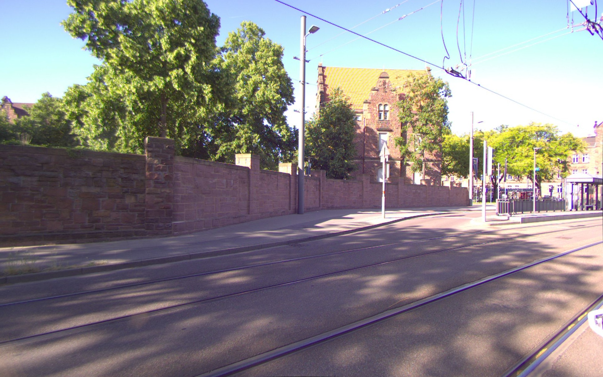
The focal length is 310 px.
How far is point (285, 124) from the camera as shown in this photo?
1279 inches

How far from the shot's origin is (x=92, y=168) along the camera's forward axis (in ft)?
26.6

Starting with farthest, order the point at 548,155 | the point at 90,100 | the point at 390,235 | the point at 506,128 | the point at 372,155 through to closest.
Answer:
the point at 506,128 → the point at 548,155 → the point at 372,155 → the point at 90,100 → the point at 390,235

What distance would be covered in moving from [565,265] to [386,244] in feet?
12.9

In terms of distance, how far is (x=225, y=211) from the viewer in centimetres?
1158

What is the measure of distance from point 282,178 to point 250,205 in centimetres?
349

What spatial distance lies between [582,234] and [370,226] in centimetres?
761

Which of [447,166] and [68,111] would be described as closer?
[68,111]

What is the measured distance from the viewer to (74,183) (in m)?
7.93

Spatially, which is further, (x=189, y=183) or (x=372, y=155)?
(x=372, y=155)

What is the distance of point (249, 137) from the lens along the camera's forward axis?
104ft

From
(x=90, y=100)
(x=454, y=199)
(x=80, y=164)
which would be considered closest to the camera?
(x=80, y=164)

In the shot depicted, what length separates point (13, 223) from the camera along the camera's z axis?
7300 mm

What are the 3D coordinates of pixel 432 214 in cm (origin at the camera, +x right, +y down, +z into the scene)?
(821, 147, 1976)

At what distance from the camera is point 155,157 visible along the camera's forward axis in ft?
28.9

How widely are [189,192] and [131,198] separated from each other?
1.68m

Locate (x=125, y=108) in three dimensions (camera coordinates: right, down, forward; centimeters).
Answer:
(-860, -383, 1494)

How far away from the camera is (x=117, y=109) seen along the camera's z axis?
15.0 meters

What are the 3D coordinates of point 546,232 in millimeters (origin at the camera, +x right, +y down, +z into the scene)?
(9428, 1543, 11999)

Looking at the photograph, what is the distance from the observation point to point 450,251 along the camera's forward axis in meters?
7.92

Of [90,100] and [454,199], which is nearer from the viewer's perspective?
[90,100]

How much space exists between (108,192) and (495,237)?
473 inches

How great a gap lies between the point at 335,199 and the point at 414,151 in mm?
20020
